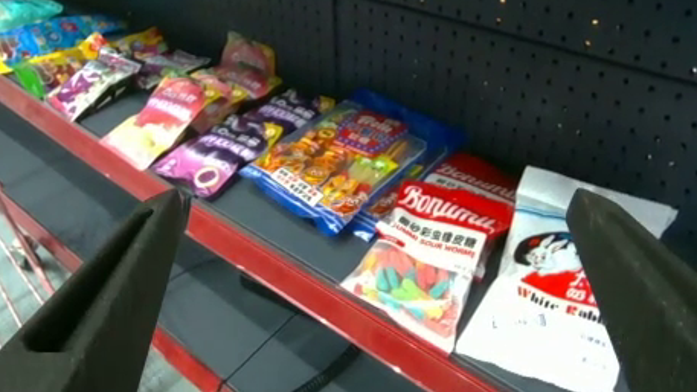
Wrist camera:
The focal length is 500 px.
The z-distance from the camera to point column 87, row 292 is 0.09m.
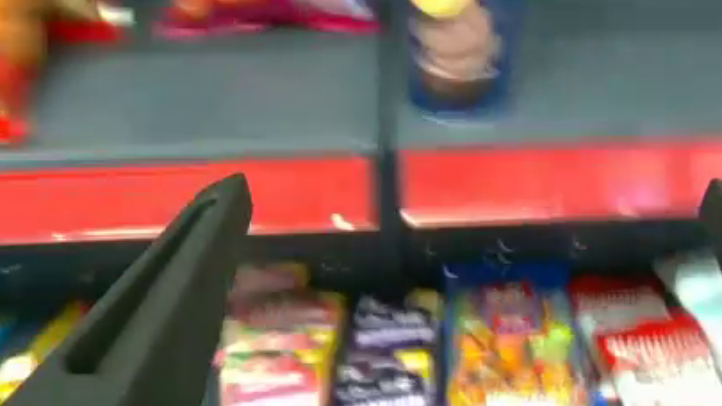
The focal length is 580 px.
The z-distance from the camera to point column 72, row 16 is 0.49m.
